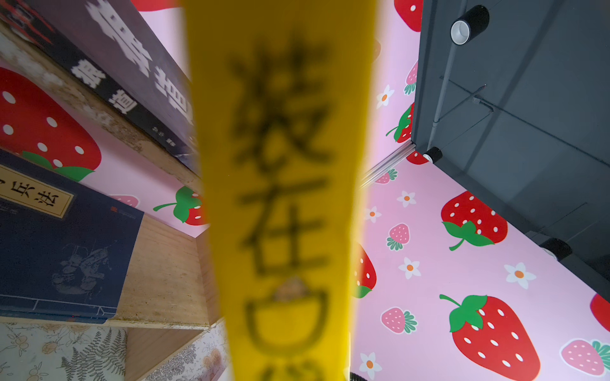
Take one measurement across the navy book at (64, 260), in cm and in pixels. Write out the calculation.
True size ≈ 14.2 cm
Edge pixels: (60, 320), (71, 180)
Apparent size = √((71 − 60)² + (320 − 180)²) = 140 px
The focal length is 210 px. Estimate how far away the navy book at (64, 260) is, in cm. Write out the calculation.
Distance = focal length × true size / apparent size = 210 × 14.2 / 140 = 21.3 cm
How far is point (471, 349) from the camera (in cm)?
56.3
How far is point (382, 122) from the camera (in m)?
0.693
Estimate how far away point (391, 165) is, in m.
0.852
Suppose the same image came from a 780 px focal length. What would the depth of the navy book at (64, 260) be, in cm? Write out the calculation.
Distance = focal length × true size / apparent size = 780 × 14.2 / 140 = 79.1 cm
